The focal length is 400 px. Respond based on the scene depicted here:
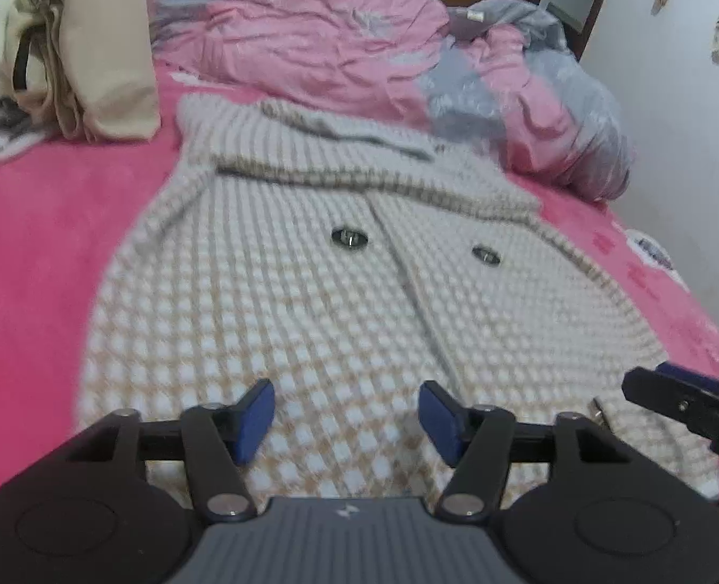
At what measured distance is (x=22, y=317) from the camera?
14.8cm

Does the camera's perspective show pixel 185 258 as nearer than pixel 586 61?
Yes

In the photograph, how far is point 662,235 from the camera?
129.9 centimetres

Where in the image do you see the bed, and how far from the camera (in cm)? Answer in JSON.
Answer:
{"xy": [6, 262], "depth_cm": 16.7}

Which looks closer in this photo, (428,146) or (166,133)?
(166,133)

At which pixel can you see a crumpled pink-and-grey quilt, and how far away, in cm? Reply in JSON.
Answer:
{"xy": [342, 32], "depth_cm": 71.9}

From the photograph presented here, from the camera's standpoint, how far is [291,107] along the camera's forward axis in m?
0.455

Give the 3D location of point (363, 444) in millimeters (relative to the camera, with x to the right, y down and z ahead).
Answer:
(2, 63, 156)

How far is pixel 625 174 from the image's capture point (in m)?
0.734

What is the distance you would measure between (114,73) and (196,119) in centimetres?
12.1

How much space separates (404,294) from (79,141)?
1.189 feet

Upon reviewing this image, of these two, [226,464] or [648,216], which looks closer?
[226,464]

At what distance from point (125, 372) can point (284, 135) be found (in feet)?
1.044

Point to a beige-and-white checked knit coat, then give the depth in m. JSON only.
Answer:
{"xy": [321, 272], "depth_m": 0.252}

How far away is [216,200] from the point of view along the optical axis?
28.3 centimetres

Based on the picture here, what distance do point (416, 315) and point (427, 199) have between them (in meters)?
0.197

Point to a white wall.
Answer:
(688, 90)

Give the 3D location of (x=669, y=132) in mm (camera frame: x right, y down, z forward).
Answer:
(1354, -691, 1233)

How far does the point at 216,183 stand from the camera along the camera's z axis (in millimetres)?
303

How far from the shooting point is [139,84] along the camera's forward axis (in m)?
0.361

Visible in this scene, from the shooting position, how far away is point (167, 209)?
0.223 m
